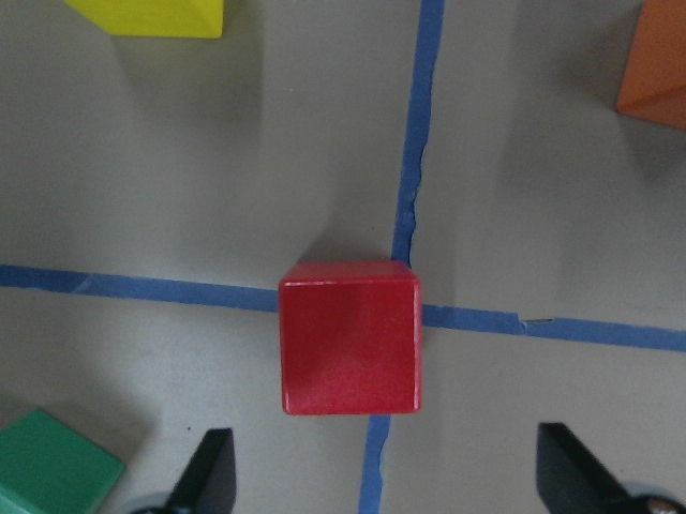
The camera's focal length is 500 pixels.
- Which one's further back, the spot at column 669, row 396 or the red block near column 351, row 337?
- The spot at column 669, row 396
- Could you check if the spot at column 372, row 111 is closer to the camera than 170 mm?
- Nope
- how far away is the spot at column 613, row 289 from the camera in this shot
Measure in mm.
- 220 mm
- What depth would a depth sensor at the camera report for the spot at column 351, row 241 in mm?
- 218 mm
